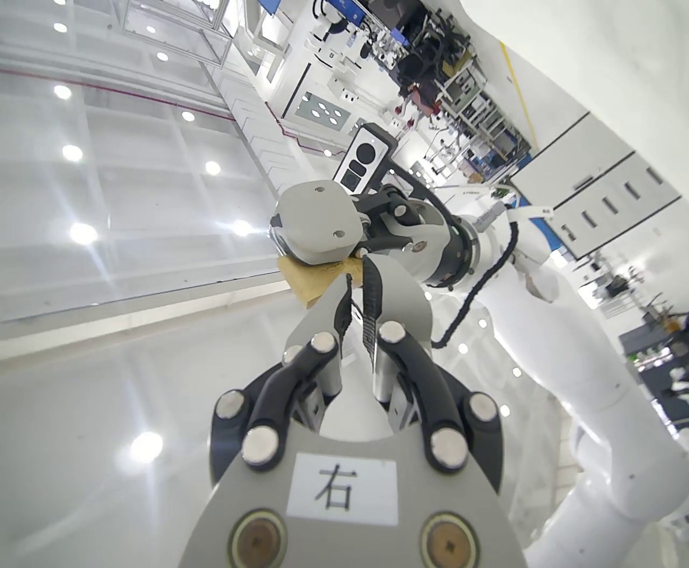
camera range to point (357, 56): 3.9 metres
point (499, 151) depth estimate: 5.1 metres
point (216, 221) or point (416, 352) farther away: point (216, 221)
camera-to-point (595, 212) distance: 1.7 metres
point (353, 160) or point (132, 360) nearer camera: point (353, 160)
